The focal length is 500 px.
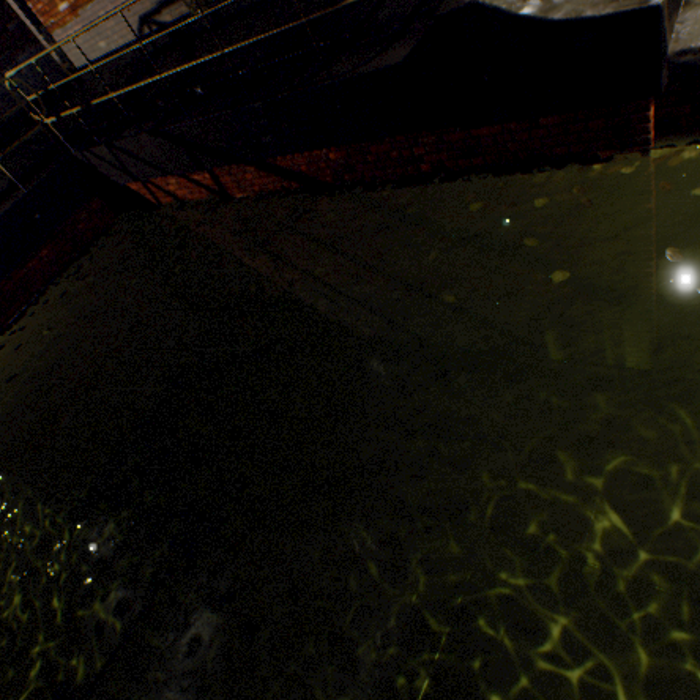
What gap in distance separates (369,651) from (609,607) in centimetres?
312

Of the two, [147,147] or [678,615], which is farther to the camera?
[147,147]

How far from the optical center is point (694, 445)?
5.91 m

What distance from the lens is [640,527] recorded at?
230 inches

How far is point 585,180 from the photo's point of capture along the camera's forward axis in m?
4.90

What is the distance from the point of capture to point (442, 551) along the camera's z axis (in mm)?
6921

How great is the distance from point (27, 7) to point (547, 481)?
12713 mm

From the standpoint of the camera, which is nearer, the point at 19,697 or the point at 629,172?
the point at 629,172

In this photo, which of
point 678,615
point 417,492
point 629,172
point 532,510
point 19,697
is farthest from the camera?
point 19,697

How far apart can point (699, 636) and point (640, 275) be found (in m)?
3.90

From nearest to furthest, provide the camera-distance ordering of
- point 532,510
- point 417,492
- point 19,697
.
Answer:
1. point 532,510
2. point 417,492
3. point 19,697

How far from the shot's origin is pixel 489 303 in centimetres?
690

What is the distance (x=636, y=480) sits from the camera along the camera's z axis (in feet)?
20.1

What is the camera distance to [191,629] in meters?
7.98

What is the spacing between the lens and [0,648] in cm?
919

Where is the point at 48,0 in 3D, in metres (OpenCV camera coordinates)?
(-5.56, -6.40, 10.08)

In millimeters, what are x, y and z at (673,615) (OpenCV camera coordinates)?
(3594, 2950, 5249)

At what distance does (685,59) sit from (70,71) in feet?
37.7

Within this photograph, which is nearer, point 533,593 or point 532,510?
point 533,593

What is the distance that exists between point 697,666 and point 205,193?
8.88 meters

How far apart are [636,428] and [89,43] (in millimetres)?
11808

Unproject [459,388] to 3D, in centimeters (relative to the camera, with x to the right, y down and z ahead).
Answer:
(177, 65, 797)

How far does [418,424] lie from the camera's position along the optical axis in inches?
321
